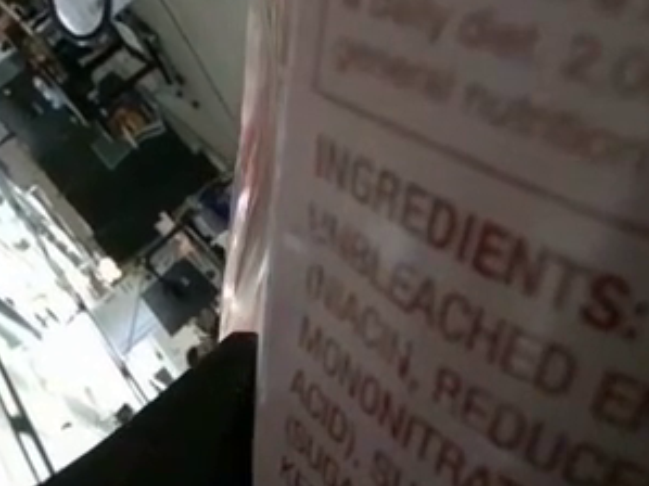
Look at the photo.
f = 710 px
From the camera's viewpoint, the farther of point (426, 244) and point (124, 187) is point (124, 187).
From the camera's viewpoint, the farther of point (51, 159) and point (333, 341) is point (51, 159).
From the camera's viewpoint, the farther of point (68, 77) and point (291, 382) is point (68, 77).
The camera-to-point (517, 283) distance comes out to 5.3 cm.
